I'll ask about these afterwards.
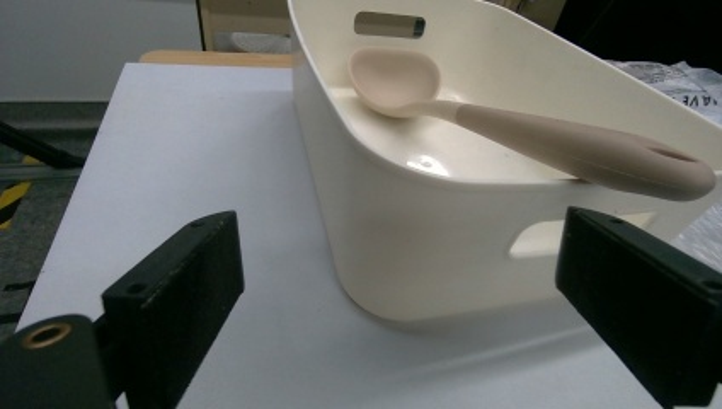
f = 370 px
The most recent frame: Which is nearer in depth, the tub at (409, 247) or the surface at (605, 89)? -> the tub at (409, 247)
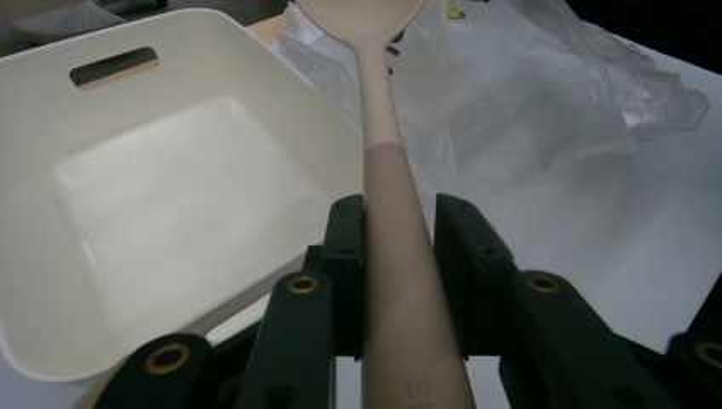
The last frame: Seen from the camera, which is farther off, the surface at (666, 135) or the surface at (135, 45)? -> I'd go with the surface at (666, 135).
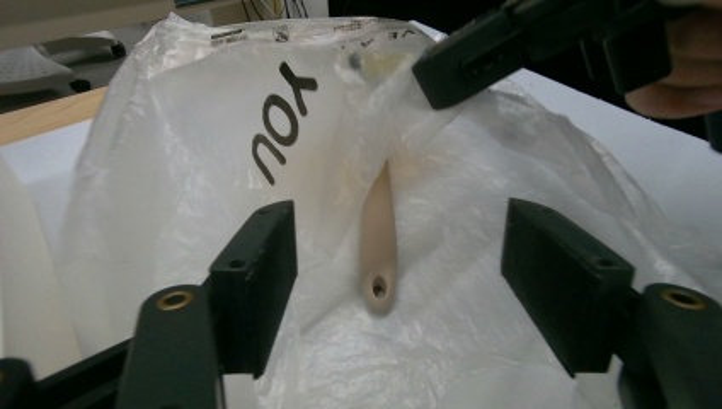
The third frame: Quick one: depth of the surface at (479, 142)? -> It's about 311 millimetres away.
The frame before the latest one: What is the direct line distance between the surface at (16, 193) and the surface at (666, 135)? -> Just about 563 millimetres.
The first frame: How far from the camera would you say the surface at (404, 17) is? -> It's about 342 millimetres away.
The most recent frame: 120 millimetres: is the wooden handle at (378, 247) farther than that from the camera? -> Yes.
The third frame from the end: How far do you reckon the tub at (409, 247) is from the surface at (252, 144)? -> approx 181 millimetres
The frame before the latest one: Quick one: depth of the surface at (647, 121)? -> About 390 millimetres from the camera.
